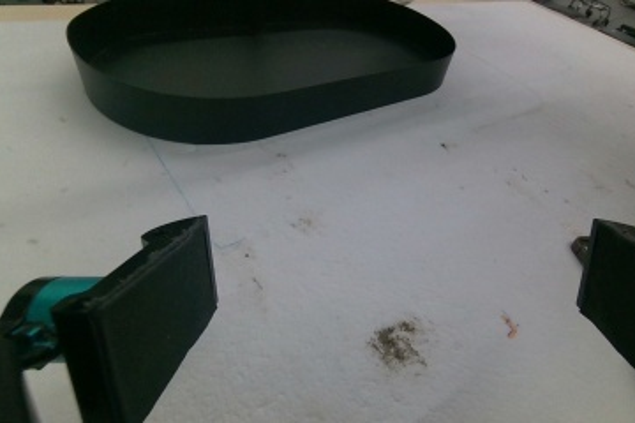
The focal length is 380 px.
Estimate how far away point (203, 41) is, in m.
0.308
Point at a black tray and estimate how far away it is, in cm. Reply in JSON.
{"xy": [209, 71], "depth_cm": 28.0}
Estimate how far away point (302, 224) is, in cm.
19.4
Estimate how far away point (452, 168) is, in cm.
25.5
